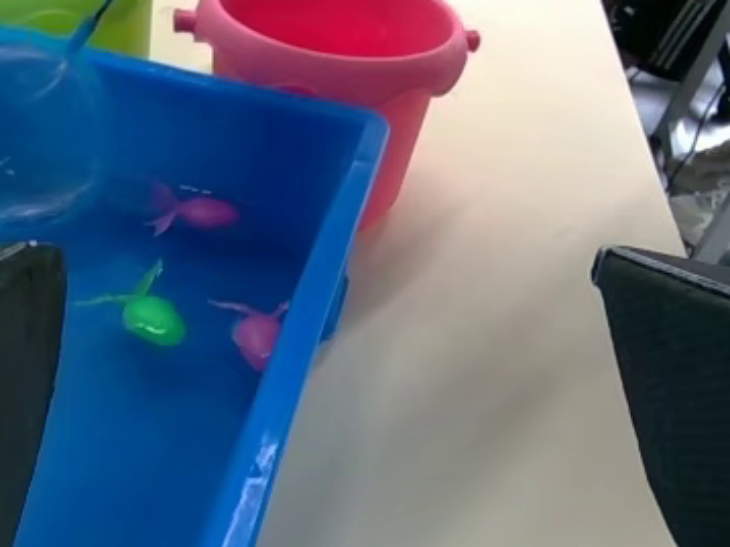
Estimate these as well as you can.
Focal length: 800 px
Need depth of the surface at (120, 74) from the camera.
11 inches
Tell me the distance from the viewpoint to the surface at (491, 196).
16 inches
camera-to-surface at (592, 66) minus camera-to-surface at (125, 381)?
12 inches
Depth estimate for the surface at (255, 76), please.
11 inches
Kindly provide the distance between the surface at (255, 76) and the surface at (440, 86).
3 inches
From the camera, how far is the surface at (531, 204)?
16 inches
Distance of the surface at (440, 86) from the lens?
12 inches
